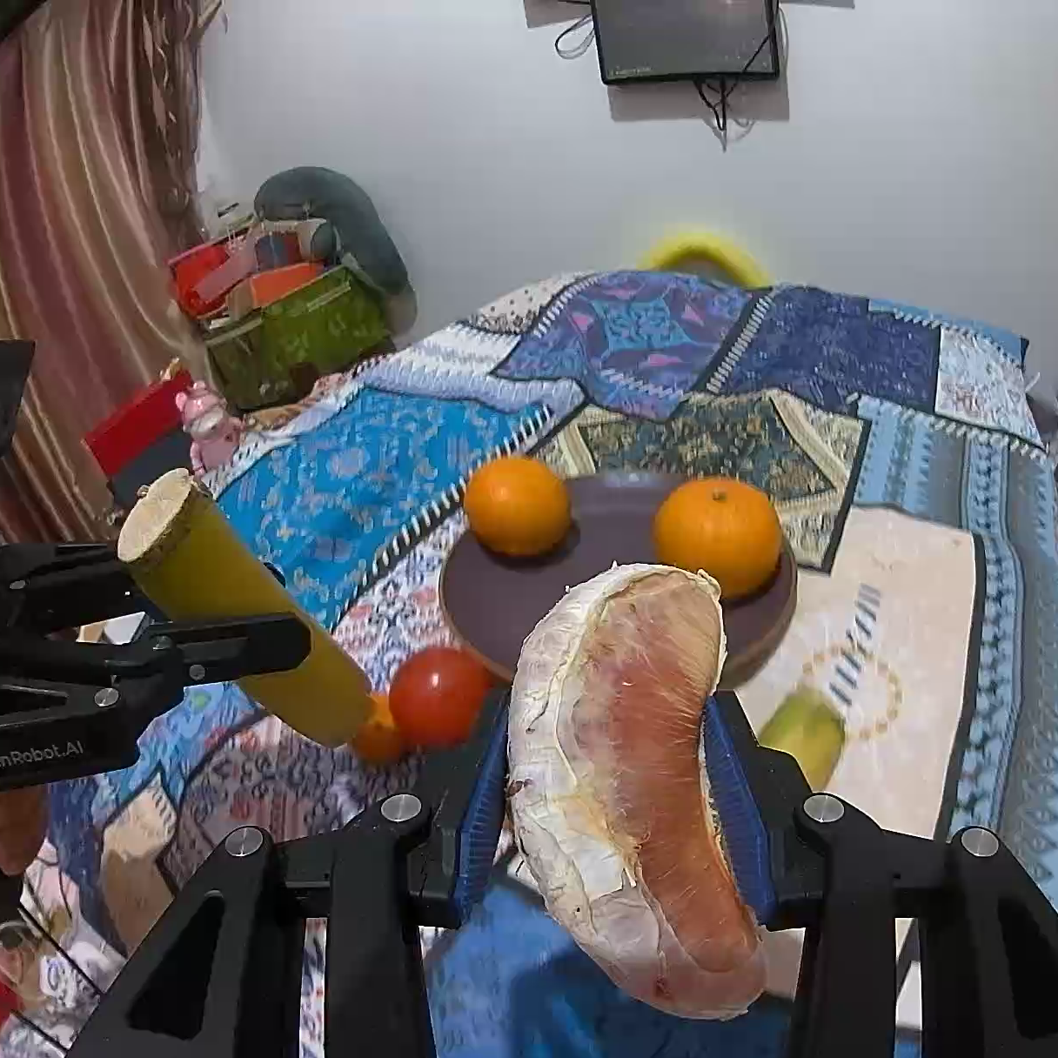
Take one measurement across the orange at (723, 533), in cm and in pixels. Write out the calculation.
Real size ≈ 6.5 cm
Opposite edges: (664, 501), (777, 563)
Size in pixels = √((777 - 664)² + (563 - 501)²) = 129 px
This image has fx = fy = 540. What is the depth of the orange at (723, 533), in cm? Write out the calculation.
Distance from the camera = focal length · real size / size in pixels = 540 · 6.5 / 129 = 27.2 cm
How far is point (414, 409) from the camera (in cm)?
46.4
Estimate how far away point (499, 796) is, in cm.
9.5
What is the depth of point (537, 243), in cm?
123.0
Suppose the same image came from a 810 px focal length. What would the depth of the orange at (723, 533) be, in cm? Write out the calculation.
Distance from the camera = focal length · real size / size in pixels = 810 · 6.5 / 129 = 40.8 cm
